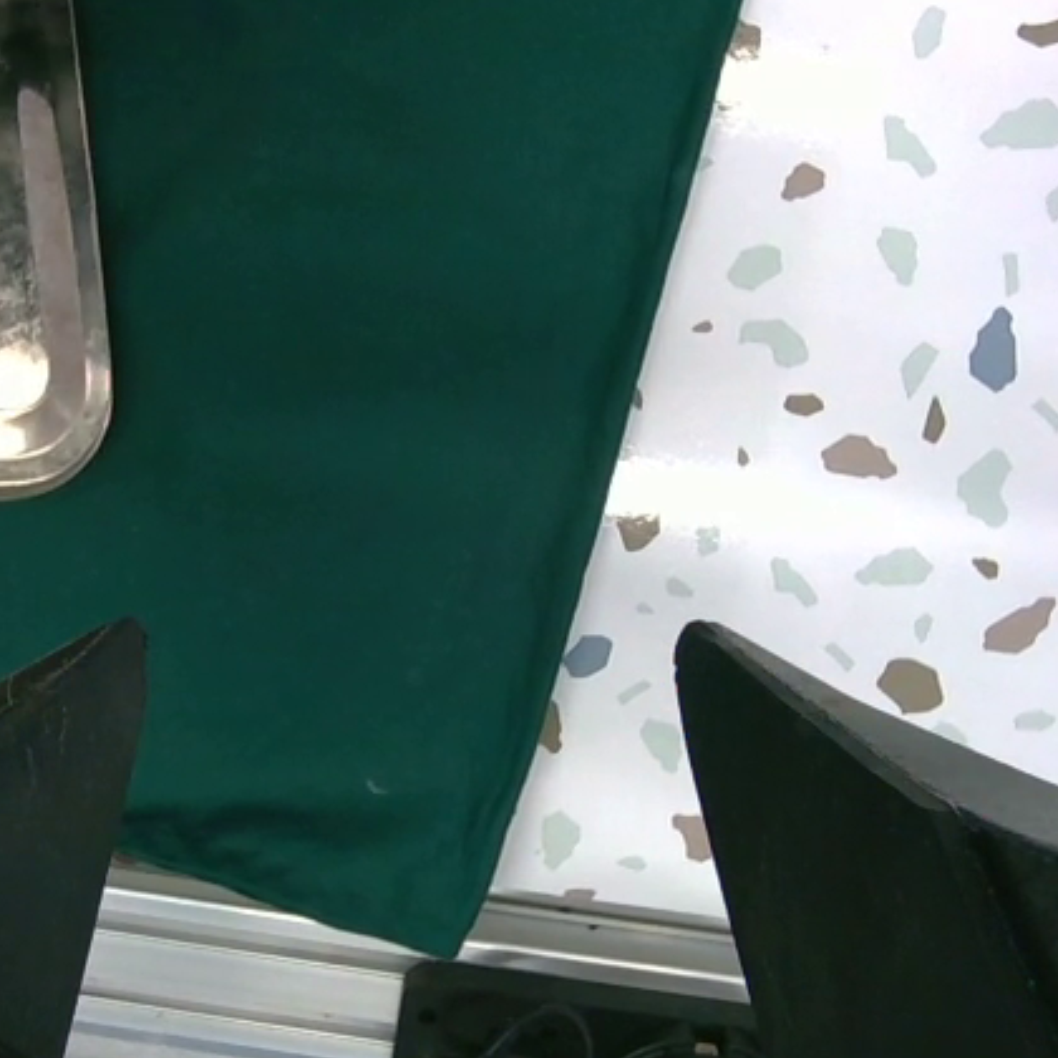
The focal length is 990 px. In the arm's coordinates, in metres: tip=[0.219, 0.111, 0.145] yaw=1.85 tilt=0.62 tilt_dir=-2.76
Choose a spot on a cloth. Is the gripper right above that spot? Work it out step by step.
Cloth: at (394, 134)
Where the gripper would land: (448, 467)
Offset right in the image ≈ -0.014 m
Offset up in the image ≈ 0.087 m
Image right, in the arm's axes = (cos(yaw), sin(yaw)) = (cos(1.85), sin(1.85)) = (-0.276, 0.961)
Image up, in the arm's axes = (-sin(yaw), cos(yaw)) = (-0.961, -0.276)
Move = offset right · image right + offset up · image up = -0.014 · (-0.276, 0.961) + 0.087 · (-0.961, -0.276) = (-0.080, -0.037) m
Target = tip + move = (0.219, 0.111) + (-0.080, -0.037) = (0.139, 0.074) m
Length of the move = √((-0.080)² + (-0.037)²) = 0.088 m
Lined up (within 0.02 m)? 0.088 ≥ 0.02, so no
